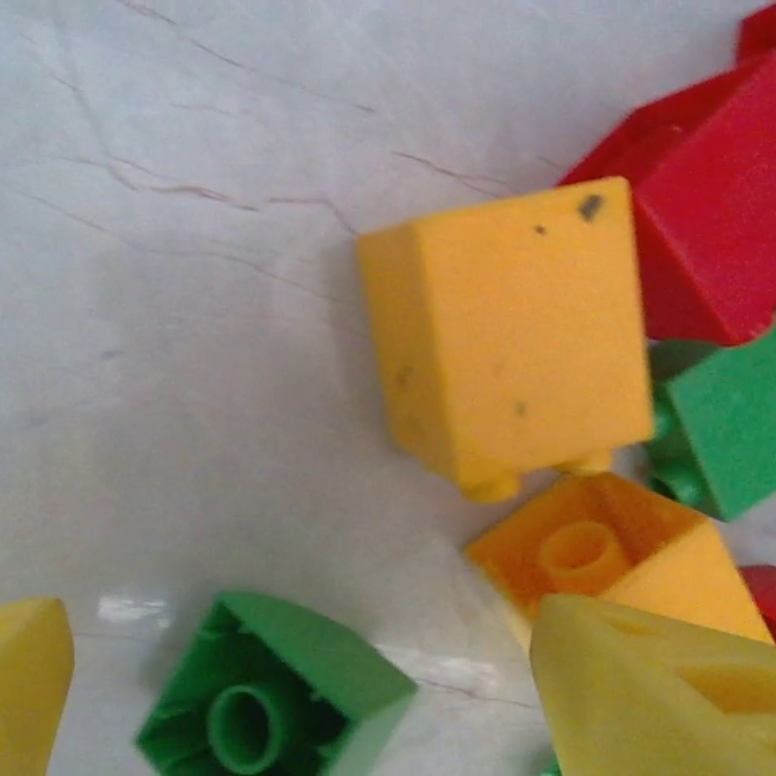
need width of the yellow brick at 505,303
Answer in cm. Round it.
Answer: about 4 cm
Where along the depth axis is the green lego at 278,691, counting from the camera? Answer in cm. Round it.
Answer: about 10 cm
